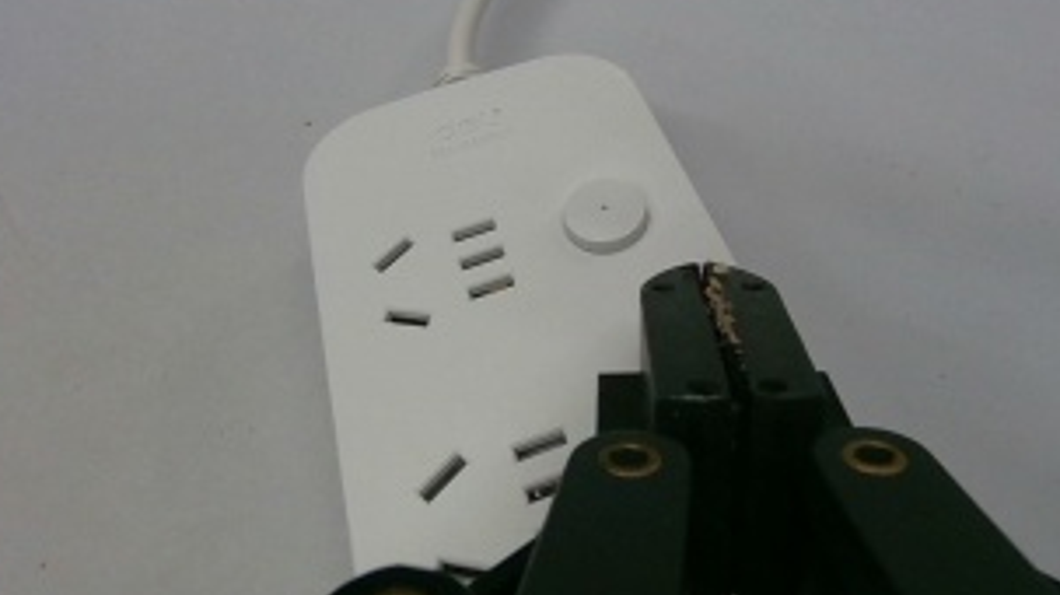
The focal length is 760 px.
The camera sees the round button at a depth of 12.9 centimetres.
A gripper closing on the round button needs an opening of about 1.4 centimetres.
